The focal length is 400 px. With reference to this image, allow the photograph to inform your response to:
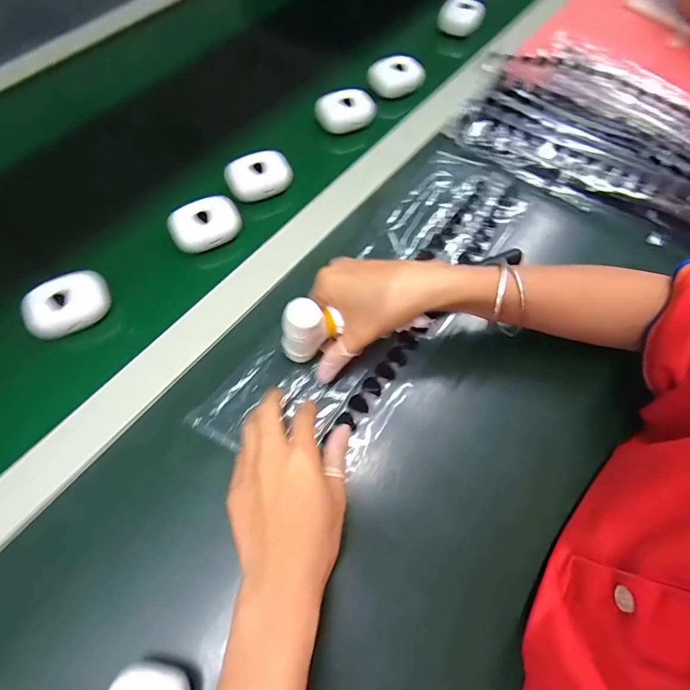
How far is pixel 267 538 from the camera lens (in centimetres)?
22.2

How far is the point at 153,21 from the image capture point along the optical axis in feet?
1.672

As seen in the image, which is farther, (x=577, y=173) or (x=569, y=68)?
(x=569, y=68)

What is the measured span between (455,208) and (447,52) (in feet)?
1.063

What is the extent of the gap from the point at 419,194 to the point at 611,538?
33.6 centimetres

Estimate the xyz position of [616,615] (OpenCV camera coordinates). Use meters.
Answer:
(0.138, 0.137, 0.204)

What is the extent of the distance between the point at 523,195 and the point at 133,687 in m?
0.514

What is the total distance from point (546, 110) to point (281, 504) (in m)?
0.450

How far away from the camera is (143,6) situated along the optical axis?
0.495 m

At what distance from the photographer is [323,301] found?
29.8 cm

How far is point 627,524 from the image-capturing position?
22.6 centimetres

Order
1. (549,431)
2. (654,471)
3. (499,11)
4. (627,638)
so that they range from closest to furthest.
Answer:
(627,638) < (654,471) < (549,431) < (499,11)

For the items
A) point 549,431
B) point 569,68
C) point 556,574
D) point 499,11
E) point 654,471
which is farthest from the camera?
point 499,11

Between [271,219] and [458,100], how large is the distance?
0.845 feet

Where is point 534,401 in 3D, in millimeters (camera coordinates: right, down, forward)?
(153, 45, 325)

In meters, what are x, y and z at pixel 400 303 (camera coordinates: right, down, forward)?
(0.038, -0.028, 0.275)

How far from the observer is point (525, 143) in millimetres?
426

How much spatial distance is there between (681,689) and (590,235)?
0.392 metres

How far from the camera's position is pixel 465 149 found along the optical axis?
1.461ft

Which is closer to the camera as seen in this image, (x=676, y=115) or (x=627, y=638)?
(x=627, y=638)

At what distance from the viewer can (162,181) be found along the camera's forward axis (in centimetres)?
59.1

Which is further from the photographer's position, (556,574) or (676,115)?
(676,115)

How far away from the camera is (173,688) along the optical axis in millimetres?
230
